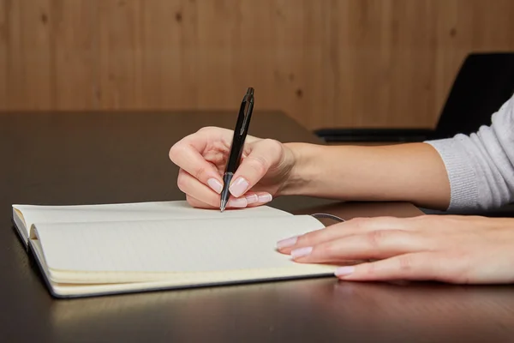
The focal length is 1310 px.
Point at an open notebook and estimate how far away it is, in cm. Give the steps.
Pixel: (159, 247)
Opposite edges: (23, 239), (334, 267)
Size in the image = sqrt((334 - 23)^2 + (267 - 239)^2) = 312 px
Physical size: about 25.7 cm
Depth = focal length * physical size / size in the image = 1310 * 25.7 / 312 = 107.9 cm
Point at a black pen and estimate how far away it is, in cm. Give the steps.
Pixel: (237, 145)
Opposite edges: (221, 211), (251, 87)
Size in the image = sqrt((251 - 221)^2 + (211 - 87)^2) = 128 px
Physical size: about 12.7 cm
Depth = focal length * physical size / size in the image = 1310 * 12.7 / 128 = 130.0 cm
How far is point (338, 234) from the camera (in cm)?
109.1
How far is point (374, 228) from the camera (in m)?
1.100
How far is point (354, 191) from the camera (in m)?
1.373
